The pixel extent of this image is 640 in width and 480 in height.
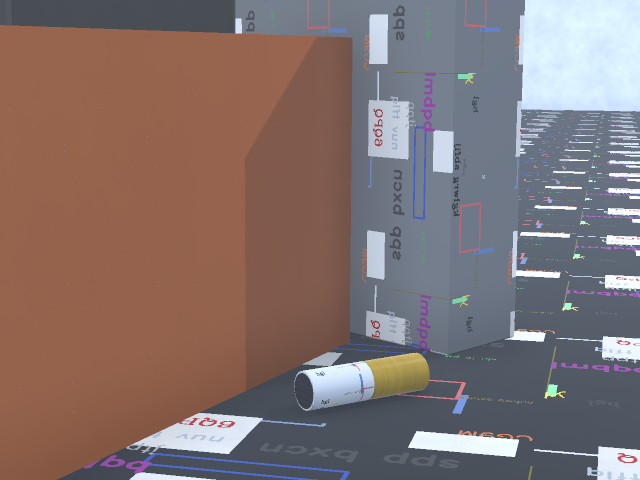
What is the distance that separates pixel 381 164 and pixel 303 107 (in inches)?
2.98

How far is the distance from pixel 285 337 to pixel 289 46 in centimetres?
14.6

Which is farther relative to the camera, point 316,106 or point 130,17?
point 130,17

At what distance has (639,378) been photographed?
0.581 m

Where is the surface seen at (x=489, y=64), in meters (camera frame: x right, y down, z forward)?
(0.091, -0.094, 0.618)

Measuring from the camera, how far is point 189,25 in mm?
1304

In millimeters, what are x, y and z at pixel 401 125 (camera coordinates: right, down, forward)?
(44, -62, 627)

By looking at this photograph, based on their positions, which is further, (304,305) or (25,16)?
(25,16)

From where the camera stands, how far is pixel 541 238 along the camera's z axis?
1026 millimetres

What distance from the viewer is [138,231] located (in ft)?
1.545

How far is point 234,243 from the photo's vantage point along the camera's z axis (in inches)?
21.11

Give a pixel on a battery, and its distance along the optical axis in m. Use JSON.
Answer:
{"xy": [361, 381], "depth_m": 0.530}

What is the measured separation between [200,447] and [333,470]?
6.1 cm

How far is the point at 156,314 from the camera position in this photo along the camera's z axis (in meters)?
0.487

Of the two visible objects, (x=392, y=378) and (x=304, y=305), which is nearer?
(x=392, y=378)

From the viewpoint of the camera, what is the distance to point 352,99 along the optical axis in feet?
2.135

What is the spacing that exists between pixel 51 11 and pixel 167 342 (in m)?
0.565

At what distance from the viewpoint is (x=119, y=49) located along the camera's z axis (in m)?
0.451
